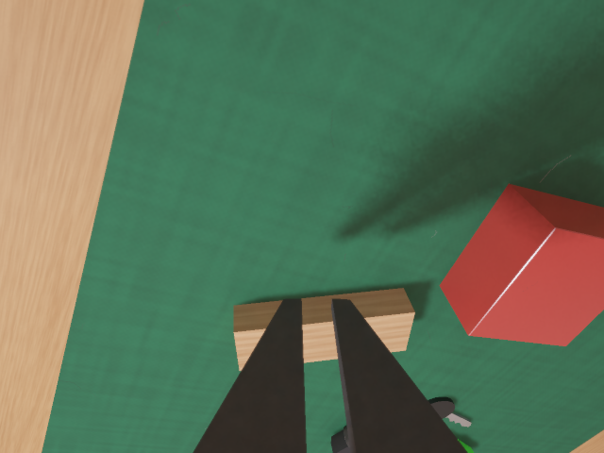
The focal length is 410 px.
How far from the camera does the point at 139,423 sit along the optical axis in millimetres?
240

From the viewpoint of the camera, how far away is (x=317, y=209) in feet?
0.550

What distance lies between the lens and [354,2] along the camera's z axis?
124mm

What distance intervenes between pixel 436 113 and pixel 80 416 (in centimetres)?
23.8

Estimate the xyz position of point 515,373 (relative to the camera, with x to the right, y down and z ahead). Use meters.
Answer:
(0.138, 0.095, 0.267)

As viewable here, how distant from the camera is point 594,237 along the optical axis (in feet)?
0.505

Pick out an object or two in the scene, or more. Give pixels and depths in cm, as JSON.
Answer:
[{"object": "key", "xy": [447, 410], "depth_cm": 27.7}, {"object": "block", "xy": [318, 322], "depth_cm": 18.5}]

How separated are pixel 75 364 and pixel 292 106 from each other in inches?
6.51

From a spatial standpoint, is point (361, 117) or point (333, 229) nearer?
point (361, 117)

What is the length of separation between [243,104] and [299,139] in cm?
2.3

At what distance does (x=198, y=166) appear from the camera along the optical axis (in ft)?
0.488

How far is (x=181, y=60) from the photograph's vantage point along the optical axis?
12.7 cm

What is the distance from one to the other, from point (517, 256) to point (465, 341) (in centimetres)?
9.3

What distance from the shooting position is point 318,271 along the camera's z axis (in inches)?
7.41

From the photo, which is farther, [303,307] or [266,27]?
[303,307]

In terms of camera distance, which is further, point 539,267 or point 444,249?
point 444,249

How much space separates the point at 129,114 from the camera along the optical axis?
134mm

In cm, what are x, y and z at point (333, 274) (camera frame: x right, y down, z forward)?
(1.5, 2.2, 19.1)
